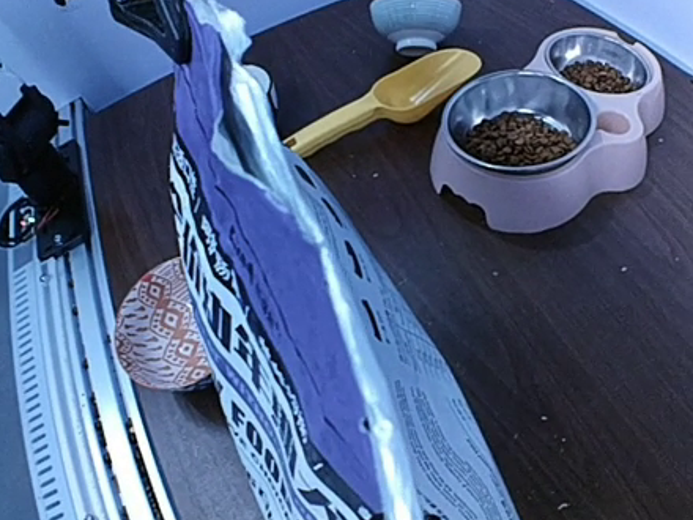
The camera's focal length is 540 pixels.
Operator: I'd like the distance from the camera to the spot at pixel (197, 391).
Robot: 42.1 centimetres
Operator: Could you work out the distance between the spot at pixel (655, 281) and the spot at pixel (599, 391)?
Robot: 11.6 centimetres
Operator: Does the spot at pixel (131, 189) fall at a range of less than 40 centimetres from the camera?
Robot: No
